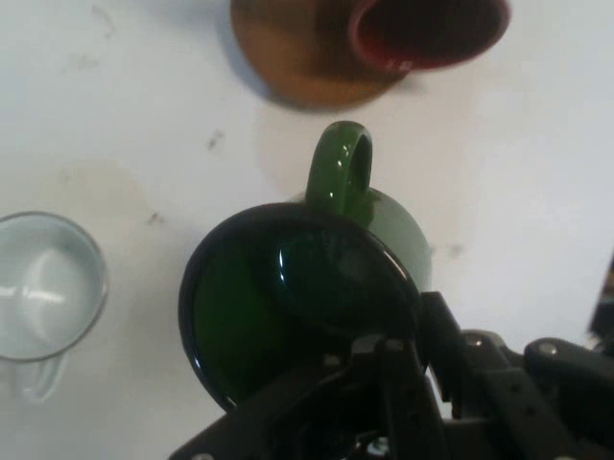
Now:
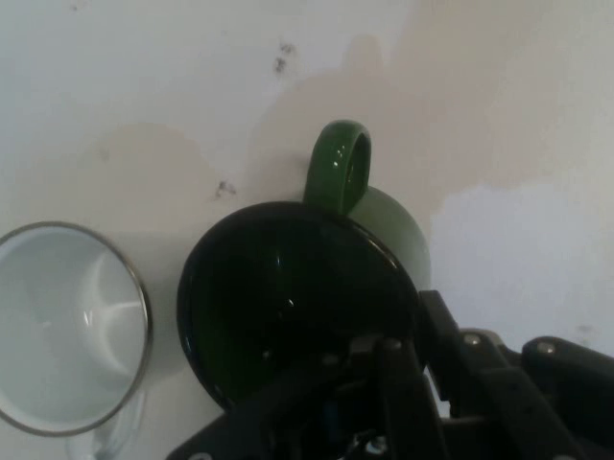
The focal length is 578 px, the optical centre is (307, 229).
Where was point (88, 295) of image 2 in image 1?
[31, 279]
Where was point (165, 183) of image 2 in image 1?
[112, 206]
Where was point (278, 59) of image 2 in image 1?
[213, 139]
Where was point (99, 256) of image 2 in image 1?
[46, 250]
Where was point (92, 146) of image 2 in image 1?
[59, 169]
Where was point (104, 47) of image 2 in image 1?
[85, 102]
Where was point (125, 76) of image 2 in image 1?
[97, 125]
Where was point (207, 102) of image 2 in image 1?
[157, 156]
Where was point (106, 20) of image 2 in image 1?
[91, 84]
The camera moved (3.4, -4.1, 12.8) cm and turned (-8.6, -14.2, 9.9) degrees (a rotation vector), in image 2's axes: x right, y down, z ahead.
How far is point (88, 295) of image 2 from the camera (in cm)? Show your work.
In image 1: (31, 279)
Lens distortion: small
With the camera's turn undone = (31, 279) rotated by (8.6, 14.2, -9.9) degrees = (196, 223)
Parallax in x = 196 - 88 = 108 px
Pixels from centre = 196 - 307 = -111 px
Depth = (focal length * move right - pixels from centre * move ahead) / parallax = (578 * 3.4 - (-111) * 12.8) / 108 = (1965.2 - (-1420.8)) / 108 = 3386 / 108 = 31.4 cm
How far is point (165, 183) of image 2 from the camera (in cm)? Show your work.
In image 1: (112, 206)
Lens distortion: small
With the camera's turn undone = (112, 206) rotated by (8.6, 14.2, -9.9) degrees = (252, 142)
Parallax in x = 252 - 165 = 87 px
Pixels from centre = 252 - 307 = -55 px
Depth = (focal length * move right - pixels from centre * move ahead) / parallax = (578 * 3.4 - (-55) * 12.8) / 87 = (1965.2 - (-704)) / 87 = 2669.2 / 87 = 30.7 cm
